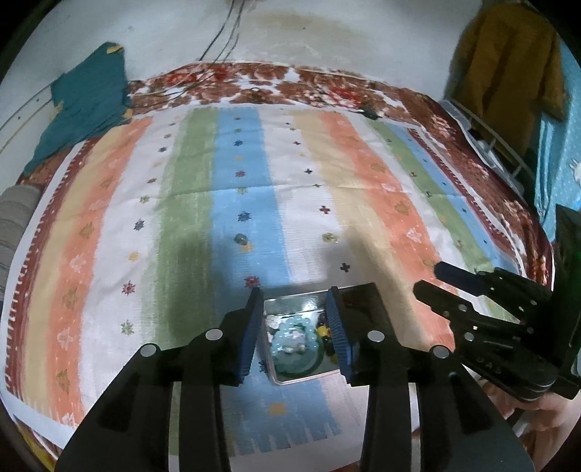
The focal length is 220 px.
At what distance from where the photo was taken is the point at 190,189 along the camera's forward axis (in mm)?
378

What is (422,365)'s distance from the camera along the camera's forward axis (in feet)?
0.202

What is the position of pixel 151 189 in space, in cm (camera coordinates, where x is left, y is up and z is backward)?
(27.6, 9.6, -36.0)

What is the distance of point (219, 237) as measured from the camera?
33.3cm

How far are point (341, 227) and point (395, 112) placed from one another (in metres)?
0.767

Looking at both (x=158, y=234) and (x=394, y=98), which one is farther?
(x=394, y=98)

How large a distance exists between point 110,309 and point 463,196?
0.913 meters

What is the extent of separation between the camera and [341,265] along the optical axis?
1.120 ft

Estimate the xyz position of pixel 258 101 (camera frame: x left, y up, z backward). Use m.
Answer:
(0.122, 0.472, -0.651)

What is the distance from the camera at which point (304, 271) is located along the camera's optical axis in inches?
12.86

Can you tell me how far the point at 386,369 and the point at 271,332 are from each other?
0.217 m

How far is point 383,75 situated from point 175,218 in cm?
115.5

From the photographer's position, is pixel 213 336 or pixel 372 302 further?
pixel 372 302

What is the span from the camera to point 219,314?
10.42 inches

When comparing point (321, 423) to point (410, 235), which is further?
point (410, 235)

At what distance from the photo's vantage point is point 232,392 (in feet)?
0.680

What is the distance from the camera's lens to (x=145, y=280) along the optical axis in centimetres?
26.5

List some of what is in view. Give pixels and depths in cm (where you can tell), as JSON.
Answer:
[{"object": "striped cloth", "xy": [345, 189], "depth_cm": 44.3}, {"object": "metal tin", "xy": [291, 305], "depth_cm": 25.9}, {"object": "pale aqua bead bracelet", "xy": [296, 336]}]
